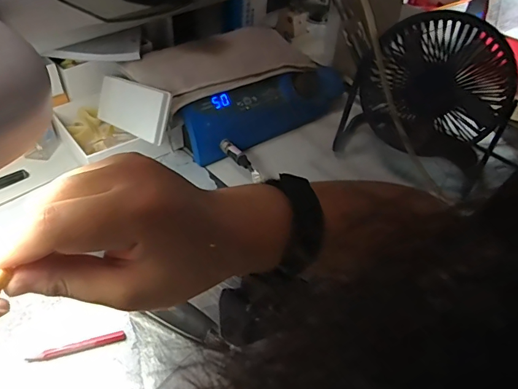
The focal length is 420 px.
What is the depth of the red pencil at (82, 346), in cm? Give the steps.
Edge pixels: (25, 360), (125, 335)
Real span across the view ≈ 8.7 cm
Apparent span = √((125 − 25)² + (360 − 335)²) = 103 px
Depth = focal length × real span ÷ apparent span = 420 × 8.7 ÷ 103 = 35.5 cm
